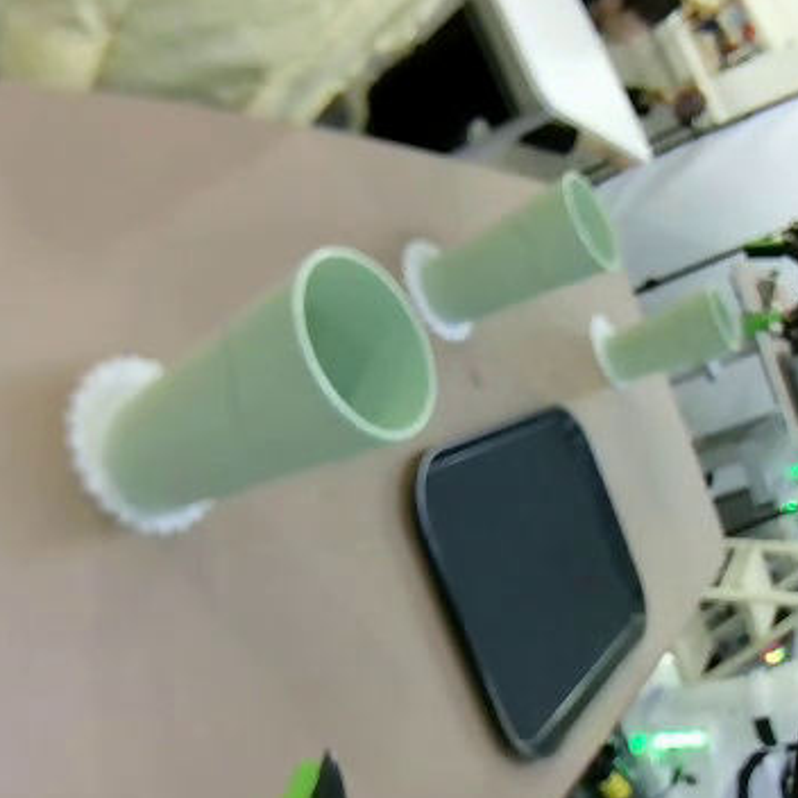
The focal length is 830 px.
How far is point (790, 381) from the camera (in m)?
2.33
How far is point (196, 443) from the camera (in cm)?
35.7
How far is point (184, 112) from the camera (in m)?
0.51
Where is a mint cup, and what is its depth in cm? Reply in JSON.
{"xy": [316, 377], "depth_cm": 30.9}
